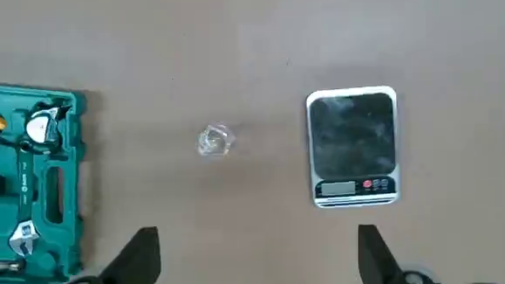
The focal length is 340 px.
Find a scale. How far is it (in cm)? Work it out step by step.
Pixel: (352, 145)
Opposite edges: (350, 88), (357, 206)
Span in the image = √((357 - 350)² + (206 - 88)²) = 118 px
True span ≈ 20.4 cm
Distance = focal length · true span / span in the image = 340 · 20.4 / 118 = 58.8 cm
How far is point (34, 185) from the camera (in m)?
0.57
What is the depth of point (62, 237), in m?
0.57
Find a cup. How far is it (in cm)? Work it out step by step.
Pixel: (214, 140)
Opposite edges: (198, 140), (235, 140)
Span in the image = 235 - 198 = 37 px
True span ≈ 6.4 cm
Distance = focal length · true span / span in the image = 340 · 6.4 / 37 = 58.8 cm
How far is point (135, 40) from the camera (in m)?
0.57
